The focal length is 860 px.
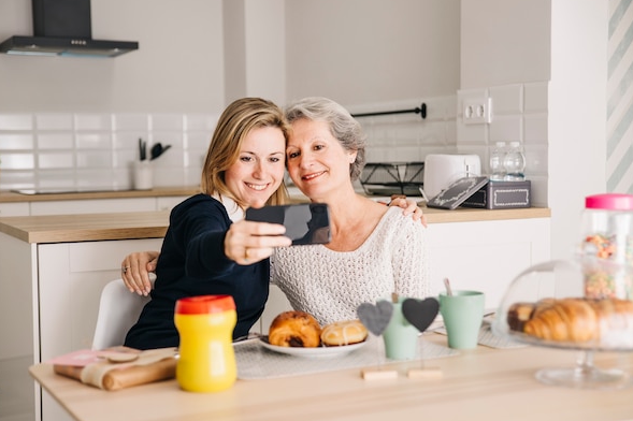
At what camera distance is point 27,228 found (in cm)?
264

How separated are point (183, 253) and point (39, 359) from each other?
35.7 inches

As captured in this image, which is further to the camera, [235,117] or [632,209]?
[235,117]

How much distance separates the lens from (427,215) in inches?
119

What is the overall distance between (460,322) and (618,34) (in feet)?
7.22

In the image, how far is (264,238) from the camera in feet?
4.77

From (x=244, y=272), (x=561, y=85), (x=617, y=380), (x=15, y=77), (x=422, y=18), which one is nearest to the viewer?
(x=617, y=380)

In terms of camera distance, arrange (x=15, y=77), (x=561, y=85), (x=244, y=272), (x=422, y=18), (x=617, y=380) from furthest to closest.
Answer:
(x=15, y=77) → (x=422, y=18) → (x=561, y=85) → (x=244, y=272) → (x=617, y=380)

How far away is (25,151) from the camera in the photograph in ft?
16.3

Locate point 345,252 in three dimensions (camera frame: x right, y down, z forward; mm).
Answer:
(74, 108, 2186)

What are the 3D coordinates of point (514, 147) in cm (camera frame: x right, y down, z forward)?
(77, -24, 335)

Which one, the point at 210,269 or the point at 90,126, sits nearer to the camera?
the point at 210,269

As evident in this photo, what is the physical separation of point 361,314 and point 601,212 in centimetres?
46

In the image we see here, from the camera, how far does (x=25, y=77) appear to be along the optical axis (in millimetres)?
4928

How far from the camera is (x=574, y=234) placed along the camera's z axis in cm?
332

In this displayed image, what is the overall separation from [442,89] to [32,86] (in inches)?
94.9

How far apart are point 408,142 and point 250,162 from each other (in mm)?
2314

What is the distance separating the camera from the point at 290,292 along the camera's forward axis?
90.1 inches

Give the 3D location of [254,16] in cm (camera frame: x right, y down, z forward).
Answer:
(-38, -118, 521)

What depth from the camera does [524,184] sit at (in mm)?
3298

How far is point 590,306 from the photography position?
1.33m

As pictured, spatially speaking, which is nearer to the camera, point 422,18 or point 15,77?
point 422,18

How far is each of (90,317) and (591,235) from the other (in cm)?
165
